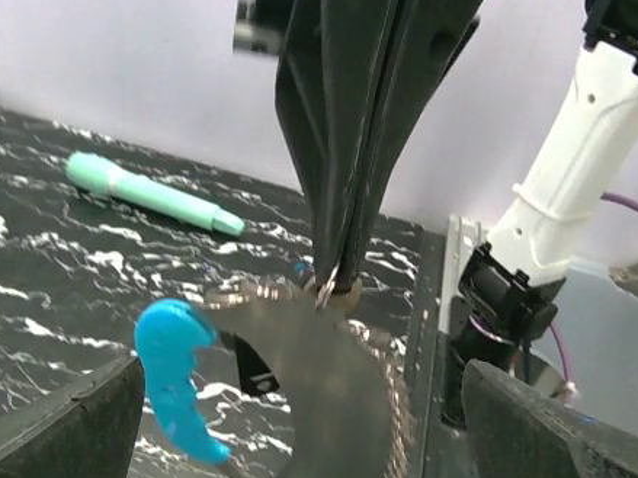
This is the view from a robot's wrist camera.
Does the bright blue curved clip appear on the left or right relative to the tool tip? left
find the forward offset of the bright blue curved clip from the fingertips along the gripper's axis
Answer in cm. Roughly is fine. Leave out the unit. 5
